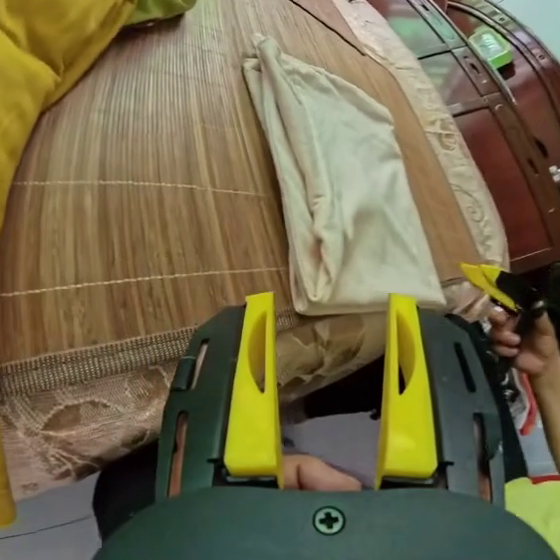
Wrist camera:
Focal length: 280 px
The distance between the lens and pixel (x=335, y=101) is 0.51 metres.
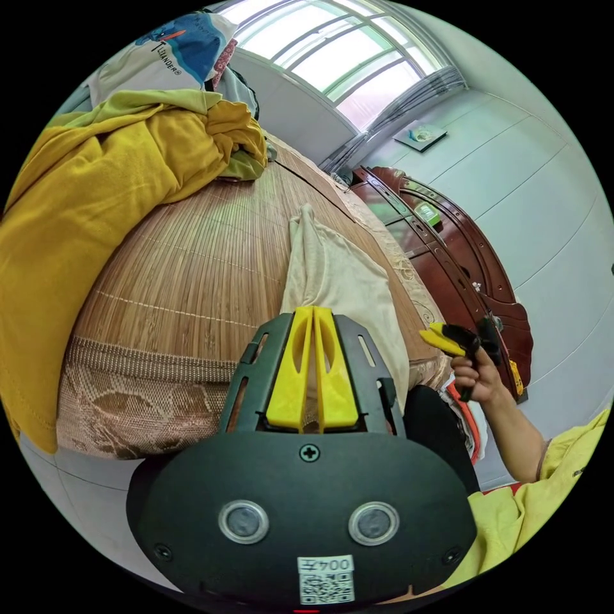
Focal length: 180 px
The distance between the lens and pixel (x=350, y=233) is 0.87 metres.
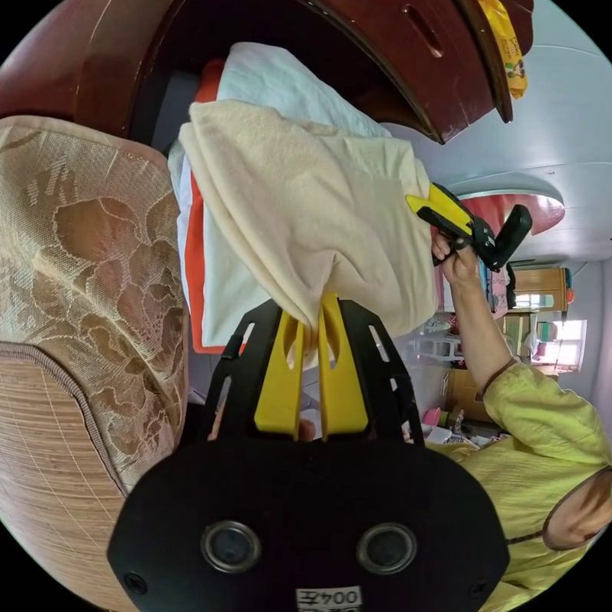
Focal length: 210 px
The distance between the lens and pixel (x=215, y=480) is 0.04 metres.
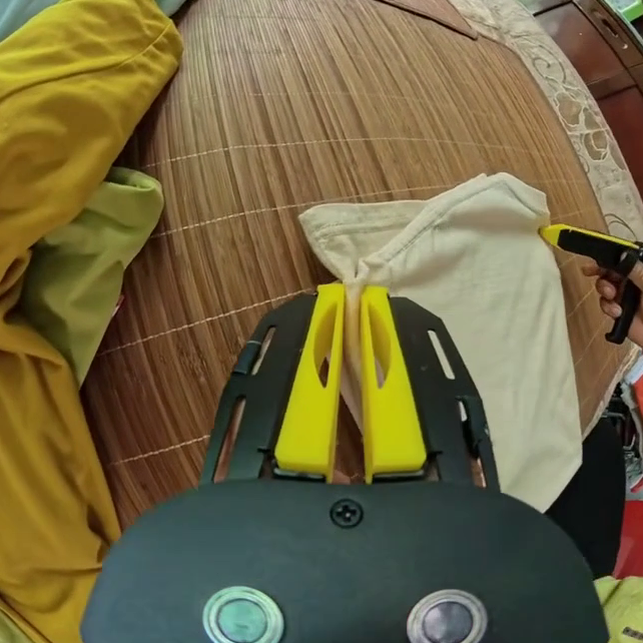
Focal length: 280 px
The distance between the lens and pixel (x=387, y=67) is 0.32 metres.
